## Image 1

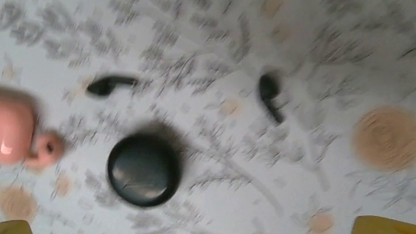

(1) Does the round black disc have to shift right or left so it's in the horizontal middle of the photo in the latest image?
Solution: right
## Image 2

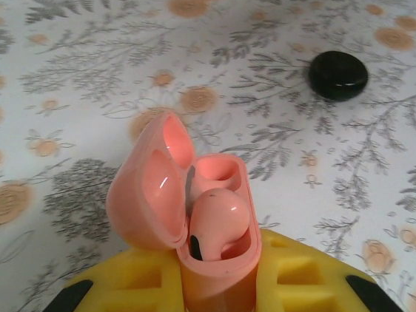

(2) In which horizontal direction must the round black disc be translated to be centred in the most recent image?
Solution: left
